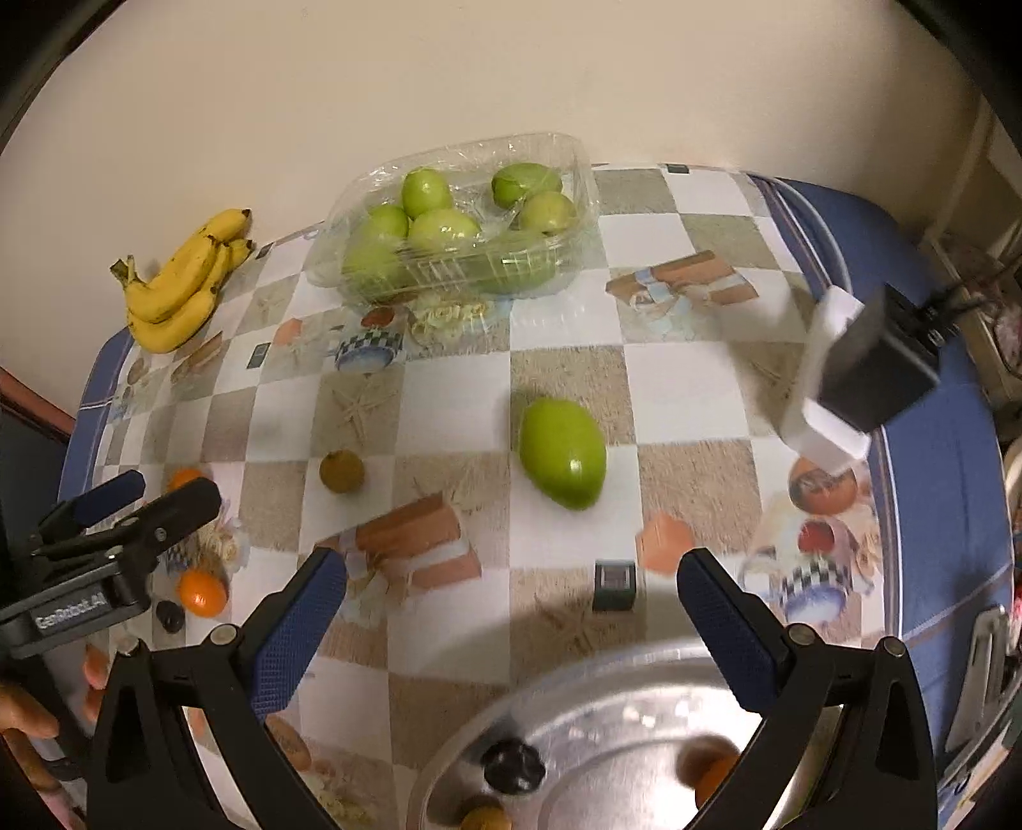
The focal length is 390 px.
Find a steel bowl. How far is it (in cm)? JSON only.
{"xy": [575, 703], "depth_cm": 15.1}
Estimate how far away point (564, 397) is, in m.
0.214
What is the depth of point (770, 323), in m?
0.204
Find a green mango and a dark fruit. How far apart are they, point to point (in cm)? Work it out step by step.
Green mango: at (563, 454), depth ≈ 17.0 cm
Dark fruit: at (511, 763), depth ≈ 13.5 cm
Gap across the image ≈ 14.4 cm
Depth gap = 17.0 − 13.5 = 3.5 cm
Total distance = √(gap across the image² + depth gap²) = √(14.4² + 3.5²) = 14.8 cm
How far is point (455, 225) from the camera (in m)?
0.233
